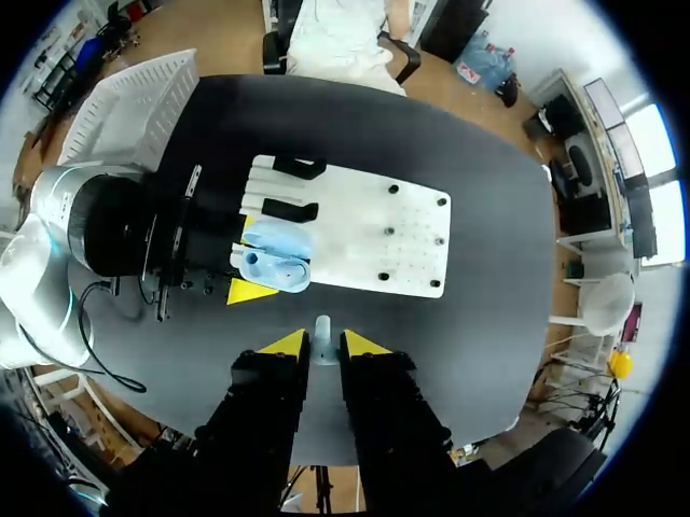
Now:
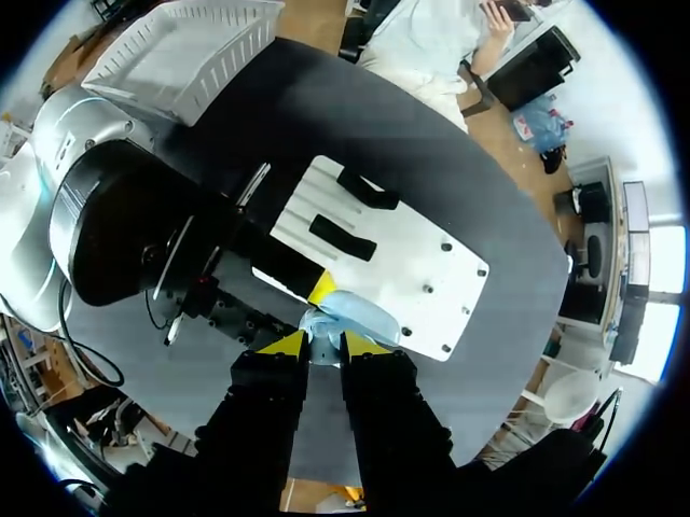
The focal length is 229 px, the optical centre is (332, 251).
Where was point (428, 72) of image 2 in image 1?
[349, 55]
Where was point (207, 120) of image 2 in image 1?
[165, 161]
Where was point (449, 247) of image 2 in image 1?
[395, 188]
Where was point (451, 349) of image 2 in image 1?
[441, 283]
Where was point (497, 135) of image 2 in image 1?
[446, 89]
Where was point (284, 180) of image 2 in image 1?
[235, 184]
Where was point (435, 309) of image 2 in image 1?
[406, 248]
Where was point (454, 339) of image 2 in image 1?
[441, 273]
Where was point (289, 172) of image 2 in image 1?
[238, 177]
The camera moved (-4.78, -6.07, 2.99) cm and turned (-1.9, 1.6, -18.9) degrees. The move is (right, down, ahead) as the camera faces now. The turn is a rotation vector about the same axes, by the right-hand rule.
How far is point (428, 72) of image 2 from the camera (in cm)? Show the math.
Same point in image 1: (349, 55)
Lens distortion: too large to triangulate
Depth by eye ≈ 51.1 cm
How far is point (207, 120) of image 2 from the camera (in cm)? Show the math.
Same point in image 1: (165, 161)
Lens distortion: too large to triangulate
Depth by eye ≈ 23.7 cm
